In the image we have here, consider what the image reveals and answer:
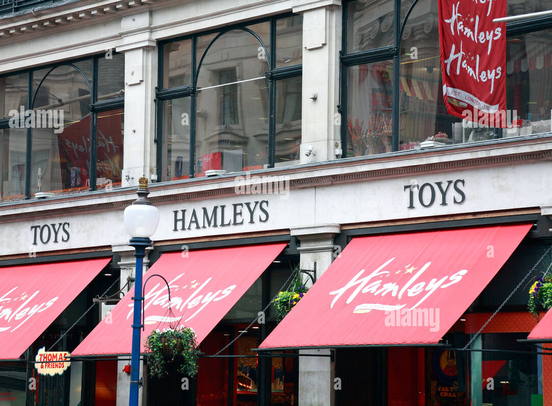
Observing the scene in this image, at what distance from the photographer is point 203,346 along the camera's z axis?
68.8ft

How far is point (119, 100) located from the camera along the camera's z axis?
74.8 ft

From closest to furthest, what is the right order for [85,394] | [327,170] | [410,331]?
[410,331], [327,170], [85,394]

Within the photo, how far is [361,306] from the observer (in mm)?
16902

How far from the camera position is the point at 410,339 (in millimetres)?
15581

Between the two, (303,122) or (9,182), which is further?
(9,182)

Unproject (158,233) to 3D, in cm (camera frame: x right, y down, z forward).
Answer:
(-260, 68, 2138)

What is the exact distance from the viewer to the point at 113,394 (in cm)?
2206

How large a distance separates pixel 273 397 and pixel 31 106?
10.1 m

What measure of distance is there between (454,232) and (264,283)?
186 inches

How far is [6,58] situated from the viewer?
24866 mm

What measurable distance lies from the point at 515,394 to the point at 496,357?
0.72 meters

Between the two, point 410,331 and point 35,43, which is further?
point 35,43

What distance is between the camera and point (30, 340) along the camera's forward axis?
20983mm

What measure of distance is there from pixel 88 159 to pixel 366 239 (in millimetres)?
8211

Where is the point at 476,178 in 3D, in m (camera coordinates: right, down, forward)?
(3.49, -0.43, 16.91)

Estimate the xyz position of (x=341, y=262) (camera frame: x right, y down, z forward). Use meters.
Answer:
(1.23, 1.12, 18.18)

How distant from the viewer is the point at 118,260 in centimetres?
2188

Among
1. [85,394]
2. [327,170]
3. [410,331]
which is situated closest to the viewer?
[410,331]

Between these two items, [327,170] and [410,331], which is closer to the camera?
[410,331]

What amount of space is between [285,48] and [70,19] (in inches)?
242

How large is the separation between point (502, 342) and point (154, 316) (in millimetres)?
6950

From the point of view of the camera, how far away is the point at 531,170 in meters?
16.3
